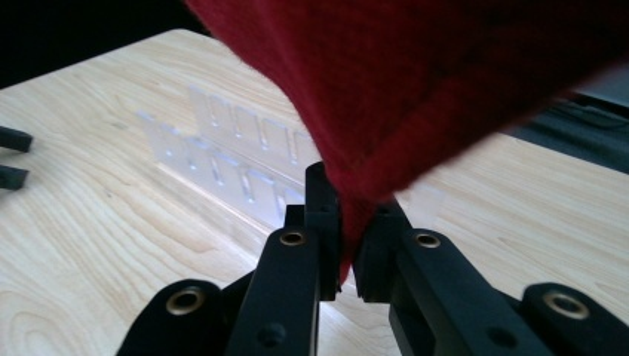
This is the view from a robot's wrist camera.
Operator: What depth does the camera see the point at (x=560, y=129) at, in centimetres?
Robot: 151.7
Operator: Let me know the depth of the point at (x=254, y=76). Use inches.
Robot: 20.2
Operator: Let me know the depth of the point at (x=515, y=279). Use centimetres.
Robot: 26.1
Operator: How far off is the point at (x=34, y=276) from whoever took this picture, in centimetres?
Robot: 26.1
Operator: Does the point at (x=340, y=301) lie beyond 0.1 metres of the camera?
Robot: yep
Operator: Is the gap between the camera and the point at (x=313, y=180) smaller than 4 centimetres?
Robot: nope
